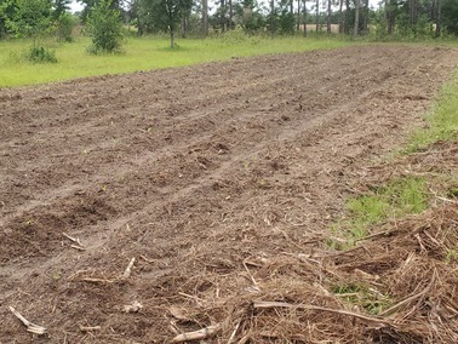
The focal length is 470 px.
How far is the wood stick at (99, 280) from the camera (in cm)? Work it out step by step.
Opposite edges: (81, 279), (114, 282)
Real span: about 26.4 cm
Apparent span = sqrt((114 - 81)^2 + (282 - 279)^2) = 33 px
Distance = focal length * real span / apparent span = 470 * 26.4 / 33 = 376.0 cm
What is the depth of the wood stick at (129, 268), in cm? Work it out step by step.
Opposite edges: (135, 257), (122, 280)
Real span: about 21.6 cm
Apparent span = sqrt((135 - 122)^2 + (280 - 257)^2) = 26 px
Distance = focal length * real span / apparent span = 470 * 21.6 / 26 = 390.5 cm
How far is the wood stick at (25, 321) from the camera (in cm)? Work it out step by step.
Opposite edges: (8, 307), (46, 332)
Real span: about 31.5 cm
Apparent span = sqrt((46 - 8)^2 + (332 - 307)^2) = 45 px
Distance = focal length * real span / apparent span = 470 * 31.5 / 45 = 329.0 cm
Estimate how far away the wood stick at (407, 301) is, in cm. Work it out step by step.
Opposite edges: (380, 315), (430, 289)
Real span: about 38.1 cm
Apparent span = sqrt((430 - 380)^2 + (315 - 289)^2) = 56 px
Distance = focal length * real span / apparent span = 470 * 38.1 / 56 = 319.8 cm
